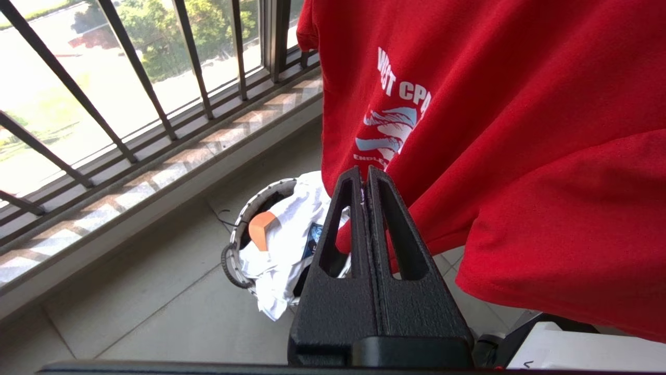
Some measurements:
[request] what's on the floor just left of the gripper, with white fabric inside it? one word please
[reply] basket
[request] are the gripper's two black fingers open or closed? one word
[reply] closed
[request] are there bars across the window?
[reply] yes, dark metal ones
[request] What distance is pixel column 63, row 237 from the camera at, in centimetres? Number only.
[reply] 99.5
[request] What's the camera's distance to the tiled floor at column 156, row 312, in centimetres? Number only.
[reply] 116.6
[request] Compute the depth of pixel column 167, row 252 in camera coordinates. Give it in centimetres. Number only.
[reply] 126.0
